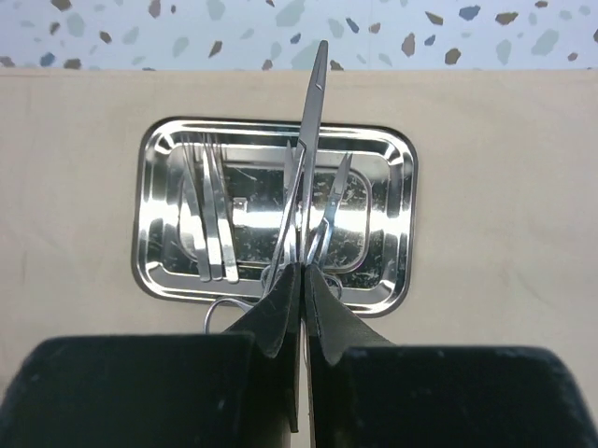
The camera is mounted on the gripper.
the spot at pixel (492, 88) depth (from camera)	12.6 inches.
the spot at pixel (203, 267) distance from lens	13.0 inches.
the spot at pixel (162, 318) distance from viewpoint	13.1 inches.
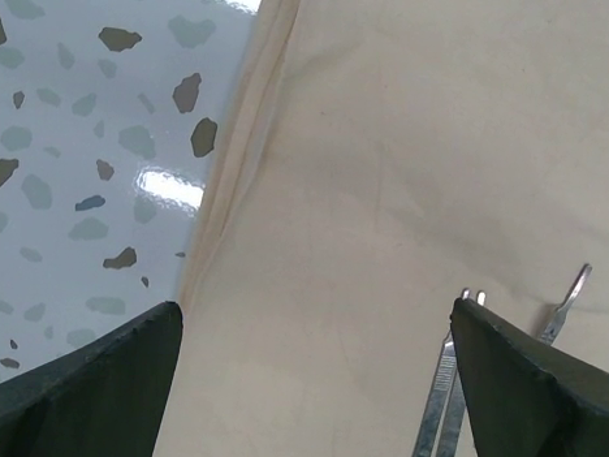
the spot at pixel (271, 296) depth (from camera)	11.2 inches.
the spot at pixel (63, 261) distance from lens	11.1 inches.
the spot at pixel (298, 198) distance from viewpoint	10.6 inches.
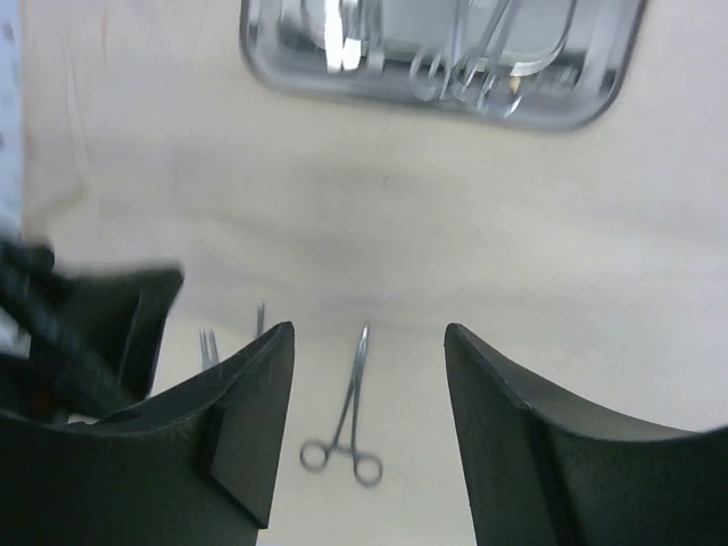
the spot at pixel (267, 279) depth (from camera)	13.6 inches.
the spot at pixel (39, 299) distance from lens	5.8 inches.
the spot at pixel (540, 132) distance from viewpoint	11.3 inches.
